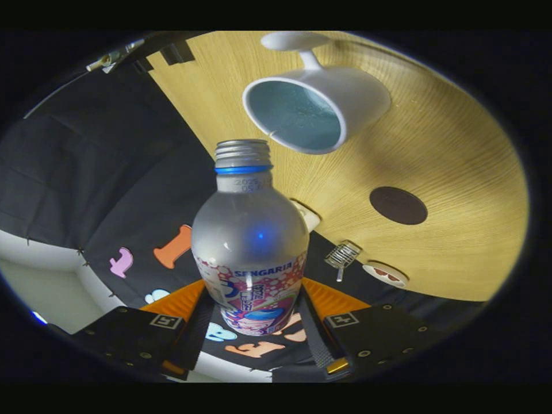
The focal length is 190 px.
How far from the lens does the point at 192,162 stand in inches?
25.75

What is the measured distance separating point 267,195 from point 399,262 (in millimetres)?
356

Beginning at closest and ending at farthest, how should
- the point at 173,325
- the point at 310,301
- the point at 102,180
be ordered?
the point at 173,325, the point at 310,301, the point at 102,180

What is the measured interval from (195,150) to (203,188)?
179 mm

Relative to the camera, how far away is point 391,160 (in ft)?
0.487

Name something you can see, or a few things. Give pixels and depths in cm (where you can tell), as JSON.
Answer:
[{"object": "white block", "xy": [306, 216]}, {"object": "round dark brown coaster", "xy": [398, 205], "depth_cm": 19.1}, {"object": "silver bottle", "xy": [250, 230], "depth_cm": 7.8}, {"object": "white cup", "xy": [315, 106]}, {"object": "wooden table", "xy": [451, 155]}, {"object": "white round sticker", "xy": [385, 275]}]

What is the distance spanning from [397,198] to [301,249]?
0.162 metres

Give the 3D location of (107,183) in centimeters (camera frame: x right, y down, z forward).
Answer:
(-63.1, -11.7, 49.7)

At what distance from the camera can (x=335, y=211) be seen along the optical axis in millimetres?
330

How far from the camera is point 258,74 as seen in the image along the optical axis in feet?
0.500

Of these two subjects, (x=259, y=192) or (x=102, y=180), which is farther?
(x=102, y=180)

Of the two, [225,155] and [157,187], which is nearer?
[225,155]

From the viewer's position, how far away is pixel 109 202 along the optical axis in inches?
20.94

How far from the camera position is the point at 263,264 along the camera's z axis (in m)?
0.079

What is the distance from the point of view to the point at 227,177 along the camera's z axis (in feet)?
0.277

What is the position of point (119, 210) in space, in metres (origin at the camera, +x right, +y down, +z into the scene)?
(-0.632, 0.010, 0.577)

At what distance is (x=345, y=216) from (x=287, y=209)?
0.255 metres

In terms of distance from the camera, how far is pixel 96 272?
0.537 m
